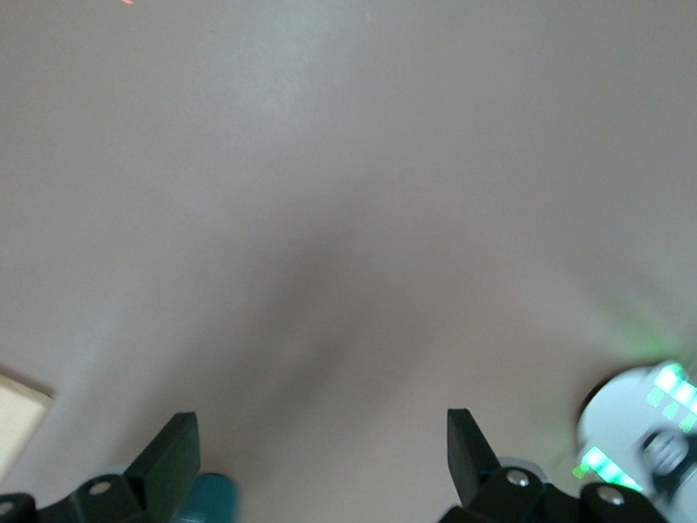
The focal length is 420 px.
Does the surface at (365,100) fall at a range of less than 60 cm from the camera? Yes.
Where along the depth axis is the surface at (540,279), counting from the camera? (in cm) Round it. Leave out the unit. 53
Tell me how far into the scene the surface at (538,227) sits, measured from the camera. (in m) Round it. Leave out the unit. 0.51
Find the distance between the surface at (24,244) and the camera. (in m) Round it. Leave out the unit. 0.43
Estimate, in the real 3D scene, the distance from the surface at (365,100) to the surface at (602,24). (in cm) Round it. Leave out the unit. 27
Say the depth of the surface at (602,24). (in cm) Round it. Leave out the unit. 45
